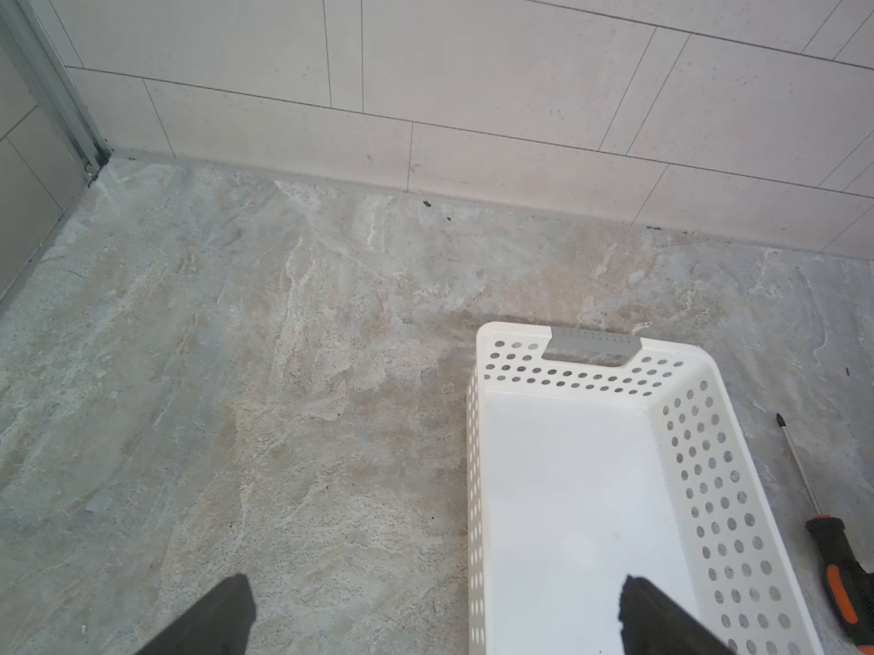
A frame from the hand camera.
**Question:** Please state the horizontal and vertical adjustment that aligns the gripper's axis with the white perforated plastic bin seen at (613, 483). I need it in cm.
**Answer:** 15.2 centimeters to the right / 16.3 centimeters down.

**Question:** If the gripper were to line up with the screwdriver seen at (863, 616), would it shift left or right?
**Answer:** Right.

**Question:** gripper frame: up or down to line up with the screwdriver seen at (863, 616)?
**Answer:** Down.

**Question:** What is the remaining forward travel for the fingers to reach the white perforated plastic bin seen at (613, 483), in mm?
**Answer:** 200 millimeters.

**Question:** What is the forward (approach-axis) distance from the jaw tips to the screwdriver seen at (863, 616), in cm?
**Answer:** 12.7 centimeters.

